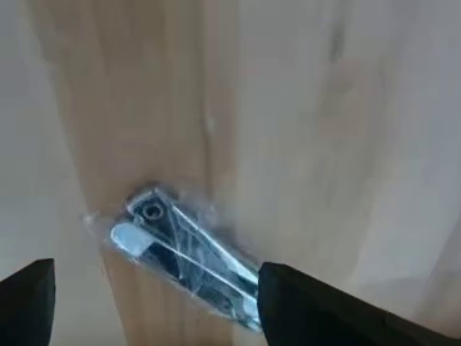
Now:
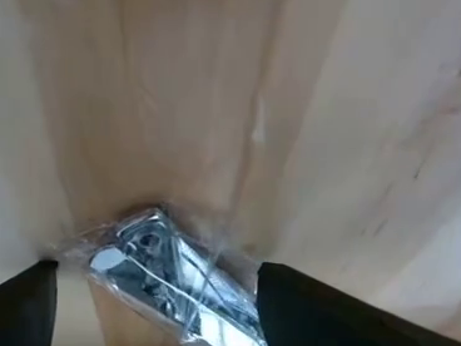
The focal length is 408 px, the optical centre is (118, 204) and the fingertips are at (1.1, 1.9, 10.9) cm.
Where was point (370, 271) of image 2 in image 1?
[337, 244]
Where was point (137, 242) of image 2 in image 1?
[143, 214]
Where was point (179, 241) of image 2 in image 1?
[176, 212]
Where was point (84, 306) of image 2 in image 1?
[106, 299]
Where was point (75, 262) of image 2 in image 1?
[97, 237]
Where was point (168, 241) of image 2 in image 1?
[168, 212]
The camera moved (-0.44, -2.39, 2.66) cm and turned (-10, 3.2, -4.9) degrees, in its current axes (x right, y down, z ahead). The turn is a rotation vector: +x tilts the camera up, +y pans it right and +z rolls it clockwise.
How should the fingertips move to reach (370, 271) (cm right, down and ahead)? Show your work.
Match in image 1: (337, 244)
Lens distortion: small
Without the rotation = (337, 244) rotated by (10, -3.2, 4.9) degrees = (306, 190)
Shift in y = 190 − 271 = -81 px
Pixels from centre = 190 − 204 = -14 px
Depth = (focal length × move down − pixels from centre × move ahead) / shift = (408 × (-2.39) − (-14) × 2.66) / (-81) = (-975.12 − (-37.24)) / (-81) = -937.88 / (-81) = 11.6 cm
Right of the camera = (x − centre x) × depth / focal length = (370 − 118) × 11.6 / 408 = 7.2 cm
Down from the camera = (y − centre y) × depth / focal length = (271 − 204) × 11.6 / 408 = 1.9 cm
From the fingertips = (right, down, depth) − fingertips = (7.2, 1.9, 11.6) − (1.1, 1.9, 10.9) = (6.1, 0.0, 0.7) cm
If I closed now, would that point be between the fingertips? no
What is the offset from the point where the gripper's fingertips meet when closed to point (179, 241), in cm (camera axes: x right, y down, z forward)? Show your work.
Match in image 1: (176, 212)
Lens distortion: small
Without the rotation = (176, 212) rotated by (10, -3.2, 4.9) degrees = (156, 145)
Shift in y = 145 − 241 = -96 px
Pixels from centre = 145 − 204 = -59 px
Depth = (focal length × move down − pixels from centre × move ahead) / shift = (408 × (-2.39) − (-59) × 2.66) / (-96) = (-975.12 − (-156.94)) / (-96) = -818.18 / (-96) = 8.5 cm
Right of the camera = (x − centre x) × depth / focal length = (179 − 118) × 8.5 / 408 = 1.3 cm
Down from the camera = (y − centre y) × depth / focal length = (241 − 204) × 8.5 / 408 = 0.8 cm
From the fingertips = (right, down, depth) − fingertips = (1.3, 0.8, 8.5) − (1.1, 1.9, 10.9) = (0.2, -1.1, -2.4) cm
If I closed now, would that point be between the fingertips? no
